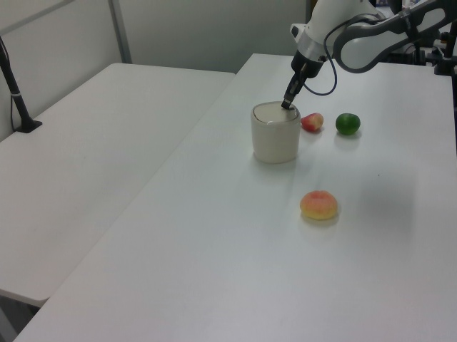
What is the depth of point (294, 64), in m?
1.096
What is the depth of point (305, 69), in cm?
108.2
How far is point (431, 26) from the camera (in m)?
0.853
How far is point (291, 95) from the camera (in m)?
1.130
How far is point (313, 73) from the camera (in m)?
1.090
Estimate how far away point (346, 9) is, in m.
0.956
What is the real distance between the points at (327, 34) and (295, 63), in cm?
11.4
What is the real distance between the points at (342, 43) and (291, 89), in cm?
21.4
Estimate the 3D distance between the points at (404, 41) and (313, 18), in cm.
21.9
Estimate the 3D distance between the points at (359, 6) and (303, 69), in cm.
19.5
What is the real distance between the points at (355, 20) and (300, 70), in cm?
18.5
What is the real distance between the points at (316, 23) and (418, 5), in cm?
22.4
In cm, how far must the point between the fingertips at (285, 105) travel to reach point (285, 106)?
1.6
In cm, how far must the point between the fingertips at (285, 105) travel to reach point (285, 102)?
2.4
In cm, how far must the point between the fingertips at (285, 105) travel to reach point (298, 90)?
8.0
